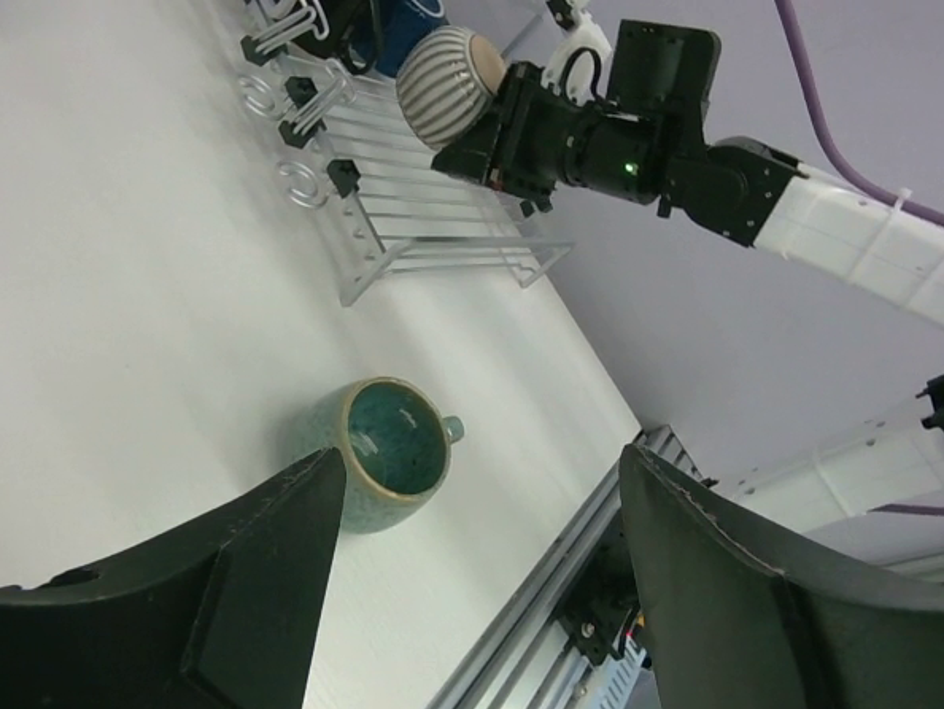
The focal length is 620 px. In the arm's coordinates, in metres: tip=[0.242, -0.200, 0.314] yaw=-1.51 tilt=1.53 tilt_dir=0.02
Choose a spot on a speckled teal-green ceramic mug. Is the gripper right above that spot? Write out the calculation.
Speckled teal-green ceramic mug: at (394, 441)
Going straight down, the gripper lands at: (122, 671)
Gap right in the picture ≈ 0.128 m
Gap up in the picture ≈ 0.176 m
Picture right, in the arm's axes = (cos(yaw), sin(yaw)) = (cos(-1.51), sin(-1.51)) = (0.061, -0.998)
Picture up, in the arm's axes = (-sin(yaw), cos(yaw)) = (0.998, 0.061)
Move = gap right × picture right + gap up × picture up = 0.128 × (0.061, -0.998) + 0.176 × (0.998, 0.061) = (0.183, -0.117) m
New position = tip + move = (0.242, -0.200) + (0.183, -0.117) = (0.425, -0.317) m
Distance to move = √(0.183² + (-0.117)²) = 0.217 m
Lined up (within 0.02 m)? 0.217 ≥ 0.02, so no
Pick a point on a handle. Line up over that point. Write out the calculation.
Handle: at (455, 428)
Going straight down, the gripper lands at: (122, 671)
Gap right in the picture ≈ 0.169 m
Gap up in the picture ≈ 0.194 m
Picture right, in the arm's axes = (cos(yaw), sin(yaw)) = (cos(-1.51), sin(-1.51)) = (0.061, -0.998)
Picture up, in the arm's axes = (-sin(yaw), cos(yaw)) = (0.998, 0.061)
Move = gap right × picture right + gap up × picture up = 0.169 × (0.061, -0.998) + 0.194 × (0.998, 0.061) = (0.204, -0.157) m
New position = tip + move = (0.242, -0.200) + (0.204, -0.157) = (0.446, -0.357) m
Distance to move = √(0.204² + (-0.157)²) = 0.257 m
Already lined up (within 0.02 m)? 0.257 ≥ 0.02, so no
